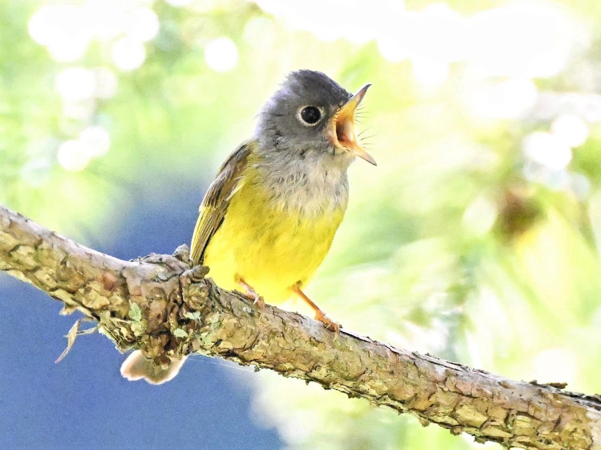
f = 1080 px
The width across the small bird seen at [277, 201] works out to 3.5 centimeters.
